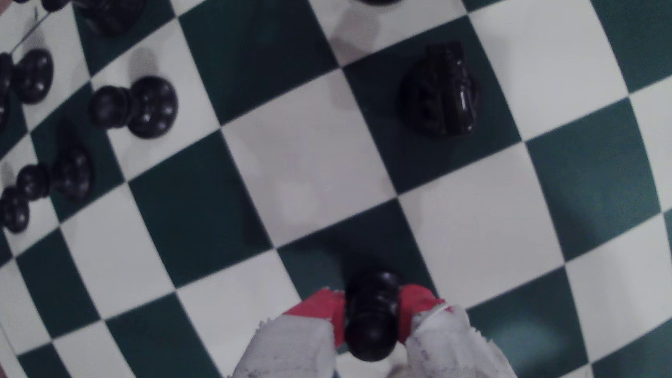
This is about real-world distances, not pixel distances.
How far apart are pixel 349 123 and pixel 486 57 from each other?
0.04 meters

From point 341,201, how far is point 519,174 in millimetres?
48

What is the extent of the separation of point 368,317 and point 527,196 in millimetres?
54

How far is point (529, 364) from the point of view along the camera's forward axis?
0.13 m

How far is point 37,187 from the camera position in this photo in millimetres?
117

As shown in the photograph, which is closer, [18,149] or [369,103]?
[369,103]

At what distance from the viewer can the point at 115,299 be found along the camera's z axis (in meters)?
0.15

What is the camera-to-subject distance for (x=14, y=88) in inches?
5.10

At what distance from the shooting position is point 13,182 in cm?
15.0

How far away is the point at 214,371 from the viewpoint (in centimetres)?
14.5

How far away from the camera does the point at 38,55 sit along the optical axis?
0.13 metres

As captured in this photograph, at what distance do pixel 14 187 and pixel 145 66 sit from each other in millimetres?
75

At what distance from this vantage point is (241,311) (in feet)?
0.46

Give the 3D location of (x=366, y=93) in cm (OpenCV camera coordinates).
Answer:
(0.8, -2.5, 12.5)

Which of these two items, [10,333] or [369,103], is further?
[10,333]

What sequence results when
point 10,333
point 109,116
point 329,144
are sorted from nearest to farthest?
point 109,116
point 329,144
point 10,333

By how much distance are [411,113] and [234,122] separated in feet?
0.16

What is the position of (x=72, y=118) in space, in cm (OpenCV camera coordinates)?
(-8.9, -2.4, 14.1)

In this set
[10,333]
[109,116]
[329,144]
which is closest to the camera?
[109,116]

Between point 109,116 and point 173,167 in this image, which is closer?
point 109,116

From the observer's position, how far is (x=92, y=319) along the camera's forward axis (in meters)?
0.15

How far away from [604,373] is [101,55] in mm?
193

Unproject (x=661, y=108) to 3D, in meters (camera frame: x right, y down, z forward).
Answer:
(0.095, -0.025, 0.112)
